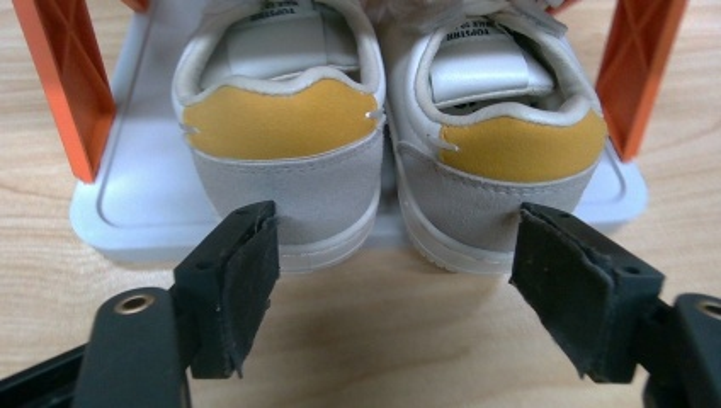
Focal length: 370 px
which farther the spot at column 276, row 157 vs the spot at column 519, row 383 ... spot at column 519, row 383
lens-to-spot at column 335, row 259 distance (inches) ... 4.5
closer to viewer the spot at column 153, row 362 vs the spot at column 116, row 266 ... spot at column 153, row 362
